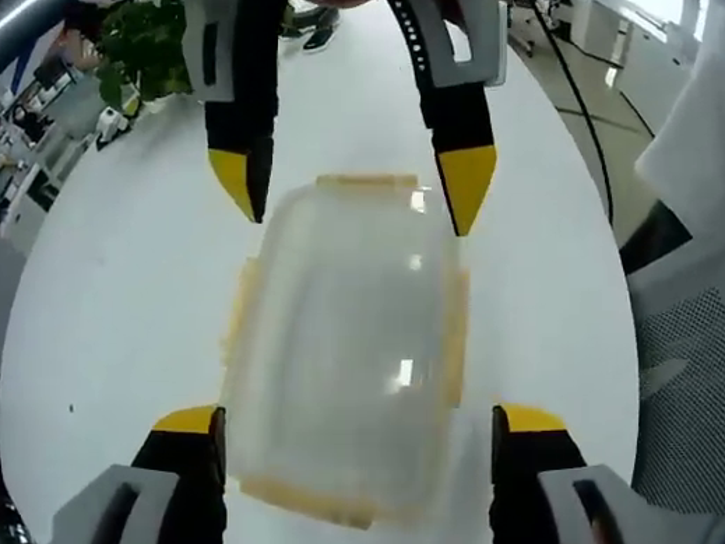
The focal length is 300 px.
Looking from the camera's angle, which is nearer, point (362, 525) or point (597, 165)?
point (362, 525)

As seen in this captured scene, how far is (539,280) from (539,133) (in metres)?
0.189

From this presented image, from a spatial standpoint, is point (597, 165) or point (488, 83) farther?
point (597, 165)

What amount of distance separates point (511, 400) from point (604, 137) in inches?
78.97

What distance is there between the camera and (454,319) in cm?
19.7

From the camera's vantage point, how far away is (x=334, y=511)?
15.0 cm

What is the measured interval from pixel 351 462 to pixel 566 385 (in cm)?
15.6

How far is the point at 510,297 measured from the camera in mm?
196

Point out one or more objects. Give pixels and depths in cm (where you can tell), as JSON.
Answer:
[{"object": "mesh chair", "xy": [714, 381]}, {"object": "white bench", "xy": [113, 325]}, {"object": "container", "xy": [344, 367], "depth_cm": 19.5}, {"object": "green plant", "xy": [148, 38]}, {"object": "black cable", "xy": [587, 115]}]

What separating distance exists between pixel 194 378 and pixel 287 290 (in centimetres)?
11.2

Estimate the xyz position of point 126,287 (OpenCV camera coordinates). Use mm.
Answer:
(-281, 18, 269)

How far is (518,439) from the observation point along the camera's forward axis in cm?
7.6

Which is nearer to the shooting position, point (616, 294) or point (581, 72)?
point (616, 294)

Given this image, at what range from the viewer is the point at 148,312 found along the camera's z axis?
0.246 metres

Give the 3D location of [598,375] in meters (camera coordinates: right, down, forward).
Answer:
(0.171, 0.076, 0.155)

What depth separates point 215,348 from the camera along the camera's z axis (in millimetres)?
216

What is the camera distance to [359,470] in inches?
6.36

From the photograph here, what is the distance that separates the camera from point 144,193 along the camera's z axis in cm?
34.4
